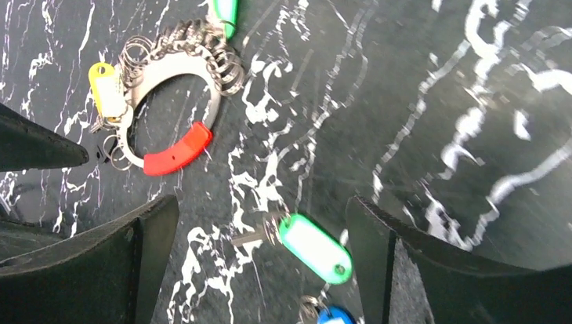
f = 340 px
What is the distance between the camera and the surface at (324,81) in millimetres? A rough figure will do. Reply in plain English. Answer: The surface at (324,81) appears at a camera distance of 194 millimetres.
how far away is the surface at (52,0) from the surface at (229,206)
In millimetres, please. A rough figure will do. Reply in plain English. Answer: The Euclidean distance from the surface at (229,206) to the surface at (52,0) measures 321 millimetres.
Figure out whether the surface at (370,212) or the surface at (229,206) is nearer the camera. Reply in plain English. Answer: Between the surface at (229,206) and the surface at (370,212), the one that comes first in depth is the surface at (370,212).
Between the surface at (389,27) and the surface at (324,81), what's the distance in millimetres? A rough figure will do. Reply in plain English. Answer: The direct distance between the surface at (389,27) and the surface at (324,81) works out to 44 millimetres.
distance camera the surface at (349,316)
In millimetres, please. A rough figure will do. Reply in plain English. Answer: The surface at (349,316) has a depth from the camera of 193 millimetres.
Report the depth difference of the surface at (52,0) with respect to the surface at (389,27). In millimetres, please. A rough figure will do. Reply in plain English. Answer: Measured from the camera, the surface at (52,0) sits behind the surface at (389,27) by 186 millimetres.
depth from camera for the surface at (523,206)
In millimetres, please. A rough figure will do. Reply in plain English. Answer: Looking through the camera, the surface at (523,206) is about 147 millimetres away.
